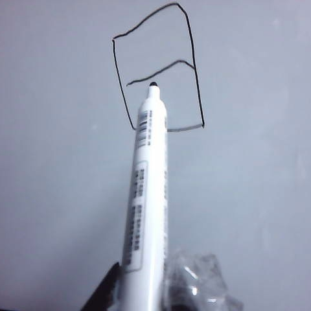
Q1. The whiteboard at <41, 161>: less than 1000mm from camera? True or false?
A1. true

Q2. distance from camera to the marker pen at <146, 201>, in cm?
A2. That's 10.4cm.

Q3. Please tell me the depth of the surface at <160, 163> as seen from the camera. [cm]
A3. Depth: 11.9cm.

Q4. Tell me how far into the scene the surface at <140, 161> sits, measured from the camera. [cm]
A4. The camera is 11.8cm from the surface at <140, 161>.

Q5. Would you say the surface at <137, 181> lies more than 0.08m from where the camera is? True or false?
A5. true

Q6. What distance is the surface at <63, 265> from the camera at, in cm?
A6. Somewhere near 54.7cm.

